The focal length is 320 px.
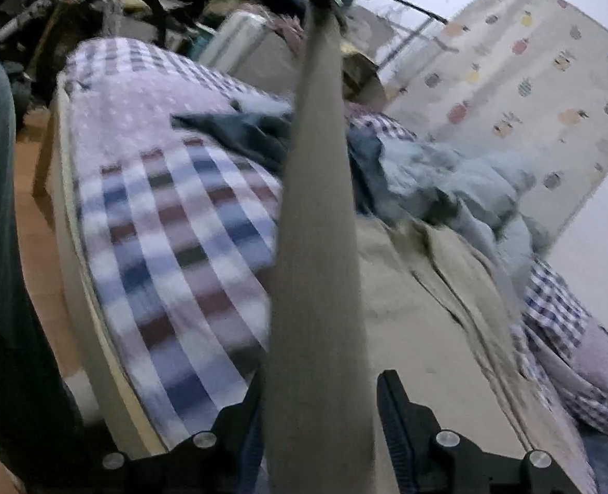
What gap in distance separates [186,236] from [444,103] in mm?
1614

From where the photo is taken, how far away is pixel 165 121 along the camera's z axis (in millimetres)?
329

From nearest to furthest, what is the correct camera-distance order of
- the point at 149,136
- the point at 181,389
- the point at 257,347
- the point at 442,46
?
the point at 181,389 → the point at 257,347 → the point at 149,136 → the point at 442,46

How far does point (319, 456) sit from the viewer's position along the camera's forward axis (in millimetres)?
84

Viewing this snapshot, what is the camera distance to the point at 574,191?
1049mm

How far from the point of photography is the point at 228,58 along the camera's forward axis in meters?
1.173

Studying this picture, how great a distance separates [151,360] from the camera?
0.166 m

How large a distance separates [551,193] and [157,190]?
152.3 centimetres

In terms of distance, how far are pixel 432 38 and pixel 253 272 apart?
74.23 inches

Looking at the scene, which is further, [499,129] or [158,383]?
[499,129]

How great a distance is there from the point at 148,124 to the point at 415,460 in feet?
1.272

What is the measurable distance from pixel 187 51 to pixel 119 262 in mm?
1663

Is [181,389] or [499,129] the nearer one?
[181,389]

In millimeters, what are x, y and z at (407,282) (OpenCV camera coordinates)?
(105, 35, 312)

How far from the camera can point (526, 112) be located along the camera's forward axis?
117.3 cm

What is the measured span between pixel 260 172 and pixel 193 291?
156mm

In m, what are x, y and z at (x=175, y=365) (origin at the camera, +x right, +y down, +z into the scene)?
(-0.076, 0.066, 0.166)

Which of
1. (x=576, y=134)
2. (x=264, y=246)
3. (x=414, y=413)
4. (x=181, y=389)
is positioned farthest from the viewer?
(x=576, y=134)

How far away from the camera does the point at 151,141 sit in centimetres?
30.3

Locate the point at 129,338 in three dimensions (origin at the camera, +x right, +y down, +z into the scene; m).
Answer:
(-0.113, 0.054, 0.176)

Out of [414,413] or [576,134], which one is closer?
[414,413]

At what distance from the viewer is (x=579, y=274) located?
40.41 inches

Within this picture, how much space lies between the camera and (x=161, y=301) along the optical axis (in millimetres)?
195
